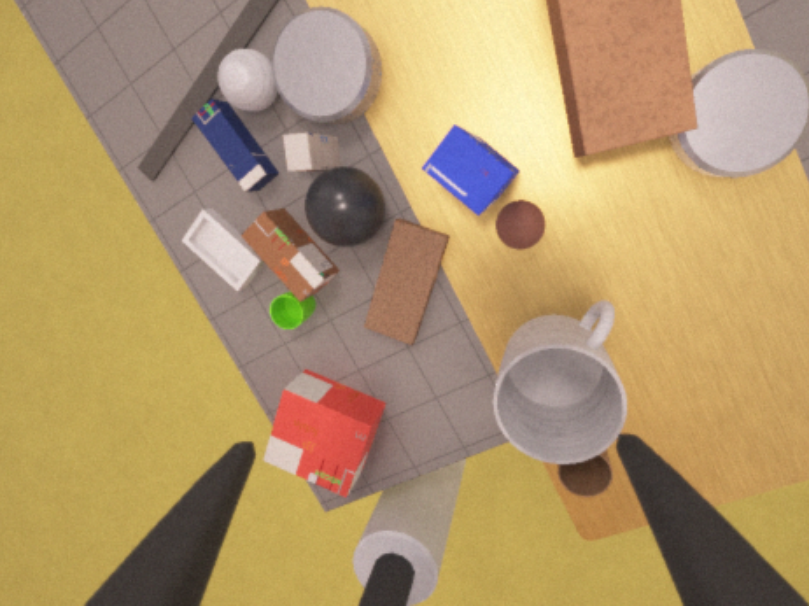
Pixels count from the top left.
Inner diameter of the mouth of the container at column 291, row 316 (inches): 1.2
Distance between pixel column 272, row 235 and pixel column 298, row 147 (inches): 3.4
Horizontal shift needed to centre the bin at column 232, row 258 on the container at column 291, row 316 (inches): 3.5
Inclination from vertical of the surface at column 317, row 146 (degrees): 1
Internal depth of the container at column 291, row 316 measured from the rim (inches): 1.0
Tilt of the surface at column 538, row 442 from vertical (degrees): 1
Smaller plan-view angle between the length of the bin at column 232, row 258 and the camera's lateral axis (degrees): 40
